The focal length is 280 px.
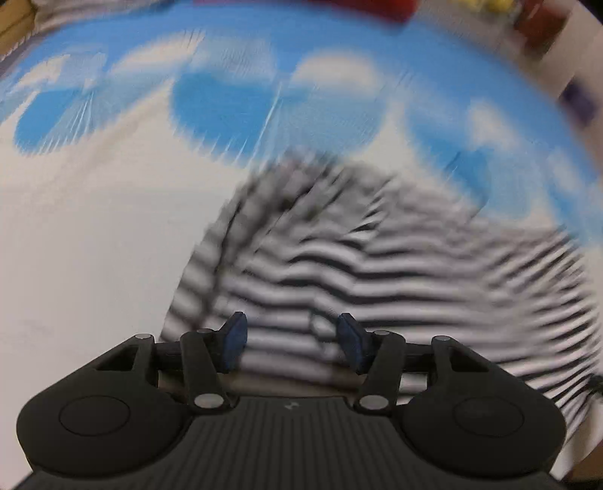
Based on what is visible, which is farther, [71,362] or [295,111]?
[295,111]

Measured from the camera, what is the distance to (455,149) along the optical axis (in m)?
0.317

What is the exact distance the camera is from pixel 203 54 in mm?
318

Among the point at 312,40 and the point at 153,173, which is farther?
the point at 312,40

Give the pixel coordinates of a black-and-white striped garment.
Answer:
[377, 264]

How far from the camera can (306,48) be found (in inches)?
14.51

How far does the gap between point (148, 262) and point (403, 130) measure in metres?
0.318

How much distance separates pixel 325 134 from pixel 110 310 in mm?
258

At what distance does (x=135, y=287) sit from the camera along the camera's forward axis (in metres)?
0.179

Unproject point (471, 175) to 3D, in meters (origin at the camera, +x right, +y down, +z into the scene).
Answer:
(0.229, -0.097, 0.299)

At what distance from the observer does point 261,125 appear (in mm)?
265

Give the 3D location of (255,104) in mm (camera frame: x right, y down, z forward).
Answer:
(-44, -164, 280)

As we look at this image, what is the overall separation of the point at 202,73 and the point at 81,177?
20.1 cm

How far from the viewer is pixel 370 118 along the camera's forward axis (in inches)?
12.03

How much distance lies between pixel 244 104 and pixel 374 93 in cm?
18.7

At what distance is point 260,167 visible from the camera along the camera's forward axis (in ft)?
0.789

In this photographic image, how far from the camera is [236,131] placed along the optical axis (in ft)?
0.842

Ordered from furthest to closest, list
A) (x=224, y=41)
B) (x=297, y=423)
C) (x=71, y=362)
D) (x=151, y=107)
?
(x=224, y=41)
(x=151, y=107)
(x=71, y=362)
(x=297, y=423)
